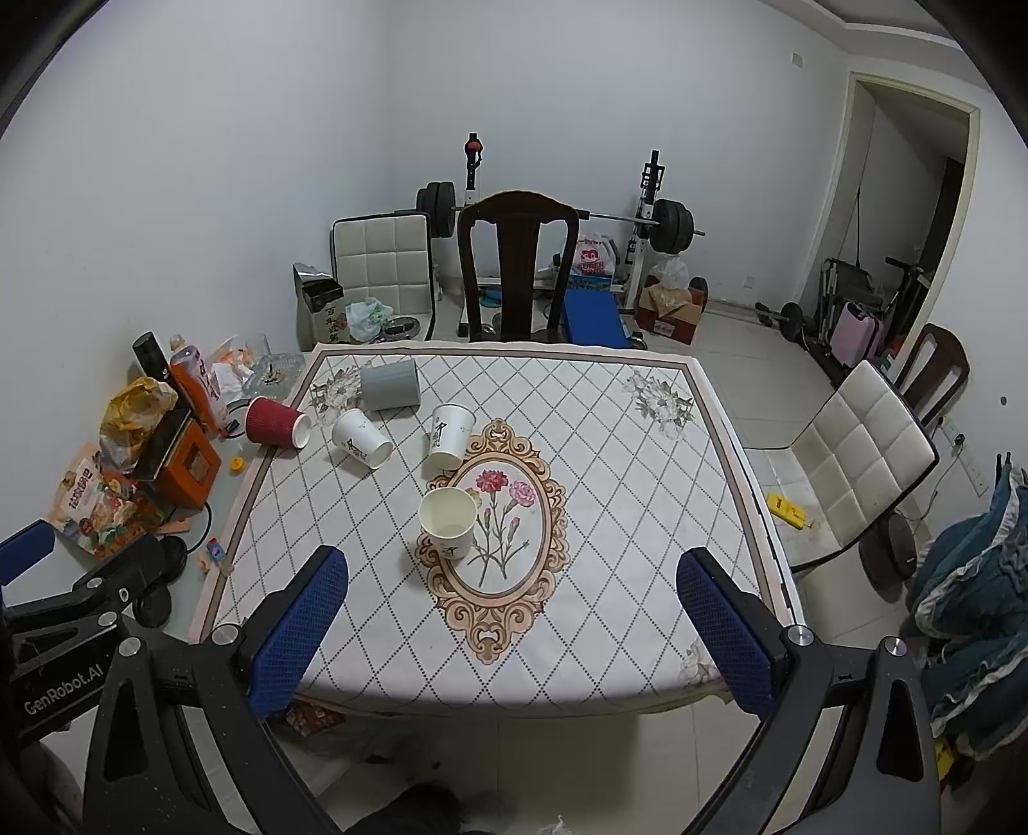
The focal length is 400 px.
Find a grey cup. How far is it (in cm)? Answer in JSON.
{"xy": [387, 386], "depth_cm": 66.6}
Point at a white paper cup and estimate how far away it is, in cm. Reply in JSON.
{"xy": [354, 433], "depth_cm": 59.4}
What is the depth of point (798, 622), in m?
0.43
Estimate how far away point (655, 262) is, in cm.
211.8
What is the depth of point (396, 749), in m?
0.78
